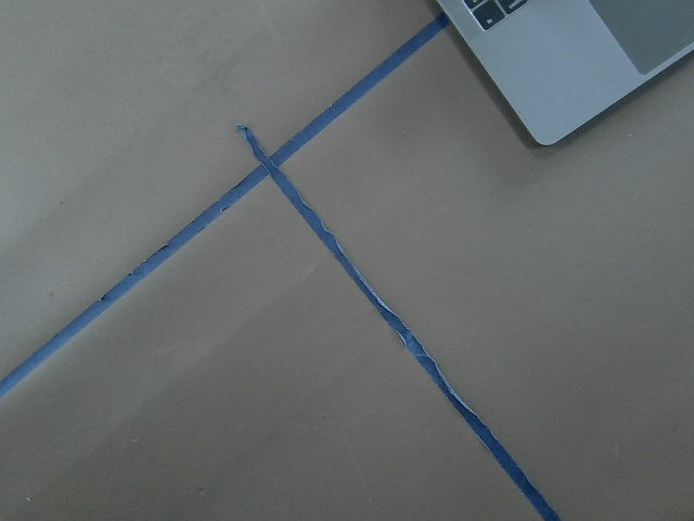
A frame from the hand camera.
Operator: I need the actual distance from the point at (423, 91) to the point at (422, 76), not the on-screen one. Answer in cm. Roughly is fine.
Robot: I'd say 1 cm.
Operator: what depth is the point at (150, 265) at
Answer in cm. Roughly is fine.
Robot: 38 cm from the camera.
Operator: Straight-line distance, the point at (543, 186) to the point at (230, 306), in cm? Roughly is fine.
Robot: That's roughly 25 cm.
Operator: The point at (131, 151) and the point at (547, 206): distance, in cm? Roughly is fine.
Robot: Close to 31 cm.
Operator: Find the distance between the point at (230, 306) and the camera. Answer in cm. Roughly is fine.
Robot: 38 cm or so.
Operator: Compute the depth of the point at (547, 206) in camera coordinates. Answer in cm. Roughly is fine.
Robot: Estimated at 36 cm.
